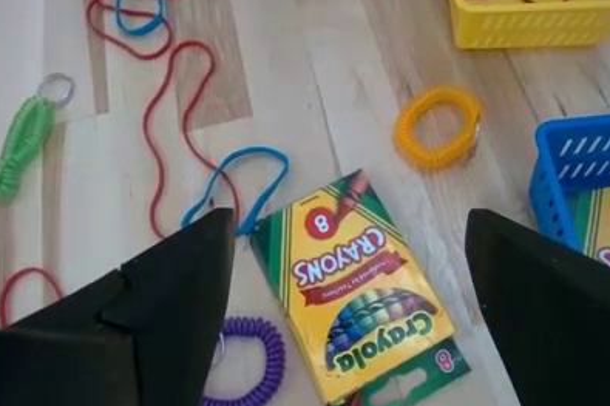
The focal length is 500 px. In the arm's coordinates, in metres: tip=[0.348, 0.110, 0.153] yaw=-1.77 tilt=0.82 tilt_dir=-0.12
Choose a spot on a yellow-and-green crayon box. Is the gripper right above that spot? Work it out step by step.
Yellow-and-green crayon box: at (348, 287)
Spot straight below the gripper: (351, 318)
Offset right in the picture ≈ -0.001 m
Offset up in the picture ≈ 0.015 m
Picture right, in the arm's axes = (cos(yaw), sin(yaw)) = (cos(-1.77), sin(-1.77)) = (-0.198, -0.980)
Picture up, in the arm's axes = (-sin(yaw), cos(yaw)) = (0.980, -0.198)
Move = offset right × picture right + offset up × picture up = -0.001 × (-0.198, -0.980) + 0.015 × (0.980, -0.198) = (0.015, -0.002) m
New position = tip + move = (0.348, 0.110) + (0.015, -0.002) = (0.363, 0.108) m
Distance to move = √(0.015² + (-0.002)²) = 0.015 m
Lined up (within 0.02 m)? 0.015 < 0.02, so yes
